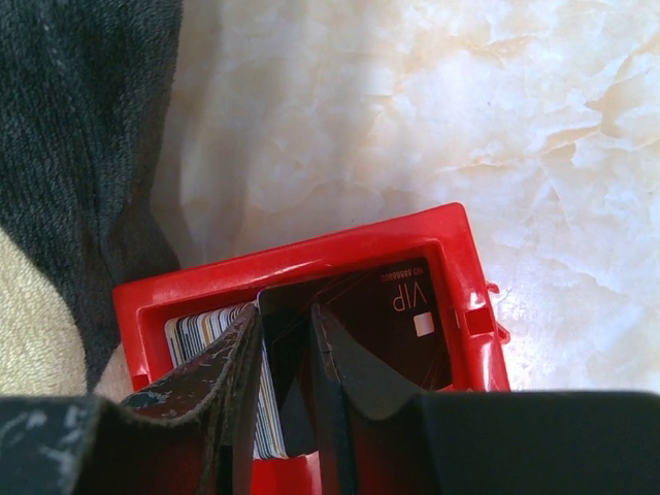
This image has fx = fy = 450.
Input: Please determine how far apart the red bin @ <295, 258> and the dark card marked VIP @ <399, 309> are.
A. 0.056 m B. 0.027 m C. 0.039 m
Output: C
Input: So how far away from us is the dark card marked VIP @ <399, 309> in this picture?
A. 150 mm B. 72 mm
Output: A
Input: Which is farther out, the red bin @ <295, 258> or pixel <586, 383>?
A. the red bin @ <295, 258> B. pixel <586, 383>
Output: B
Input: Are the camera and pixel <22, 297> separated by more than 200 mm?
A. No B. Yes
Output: A
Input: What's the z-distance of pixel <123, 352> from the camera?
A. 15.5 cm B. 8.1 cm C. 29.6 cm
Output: A
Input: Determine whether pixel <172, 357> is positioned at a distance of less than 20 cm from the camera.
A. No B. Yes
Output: B
